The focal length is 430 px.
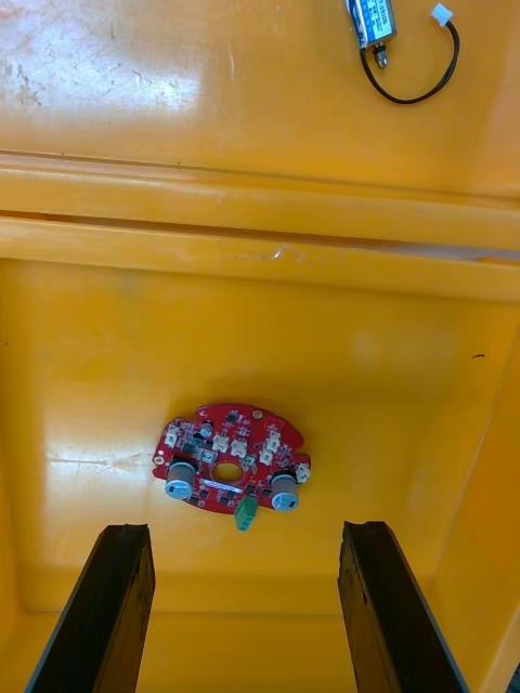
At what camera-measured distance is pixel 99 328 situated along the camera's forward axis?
229 mm

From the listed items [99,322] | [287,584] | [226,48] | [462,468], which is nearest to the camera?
[226,48]

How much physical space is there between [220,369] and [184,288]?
0.165ft

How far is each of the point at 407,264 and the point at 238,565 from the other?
230 mm

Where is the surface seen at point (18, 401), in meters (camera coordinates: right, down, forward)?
(-0.132, 0.037, 0.241)

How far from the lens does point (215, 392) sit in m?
0.24

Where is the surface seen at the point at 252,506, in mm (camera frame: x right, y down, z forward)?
(2, 105, 262)

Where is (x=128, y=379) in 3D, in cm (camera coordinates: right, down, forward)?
(-6.8, 2.4, 24.0)

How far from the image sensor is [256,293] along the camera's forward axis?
22.6 centimetres

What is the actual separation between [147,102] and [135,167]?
0.03m

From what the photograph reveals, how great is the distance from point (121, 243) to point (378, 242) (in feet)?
0.39

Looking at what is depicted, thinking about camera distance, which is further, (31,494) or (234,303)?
(31,494)

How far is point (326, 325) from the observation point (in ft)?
0.77

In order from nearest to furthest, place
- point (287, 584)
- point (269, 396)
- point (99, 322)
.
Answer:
point (99, 322), point (269, 396), point (287, 584)

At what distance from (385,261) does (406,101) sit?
7.6 cm

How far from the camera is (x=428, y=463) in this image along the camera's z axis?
0.892 ft

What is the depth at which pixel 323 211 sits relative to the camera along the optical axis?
0.19 m

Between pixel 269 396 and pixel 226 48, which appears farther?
pixel 269 396

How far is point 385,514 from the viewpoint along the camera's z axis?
0.29 metres

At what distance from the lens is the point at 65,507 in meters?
0.27

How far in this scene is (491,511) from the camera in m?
0.26

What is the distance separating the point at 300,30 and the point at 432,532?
1.018 feet

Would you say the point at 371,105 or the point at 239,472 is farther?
the point at 239,472
